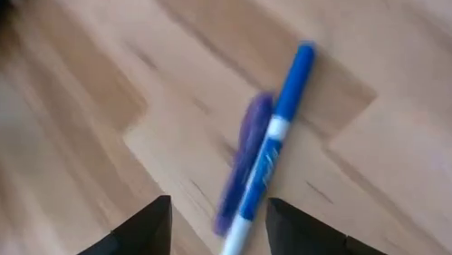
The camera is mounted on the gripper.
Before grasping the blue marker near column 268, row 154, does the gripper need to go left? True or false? false
